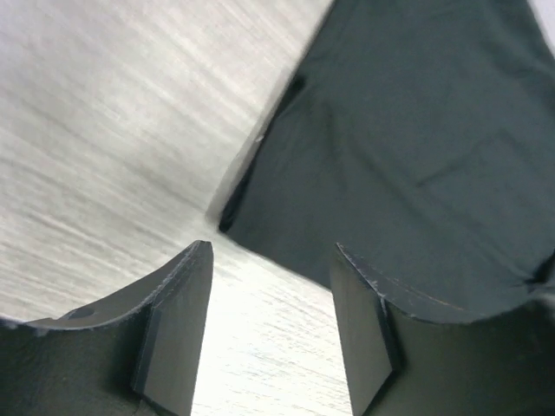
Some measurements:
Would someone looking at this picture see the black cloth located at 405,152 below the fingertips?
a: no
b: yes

a

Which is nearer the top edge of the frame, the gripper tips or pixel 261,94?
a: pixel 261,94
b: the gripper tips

a

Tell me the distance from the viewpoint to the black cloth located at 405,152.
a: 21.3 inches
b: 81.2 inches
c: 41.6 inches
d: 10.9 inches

d

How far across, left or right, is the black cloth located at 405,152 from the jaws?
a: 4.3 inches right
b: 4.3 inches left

a

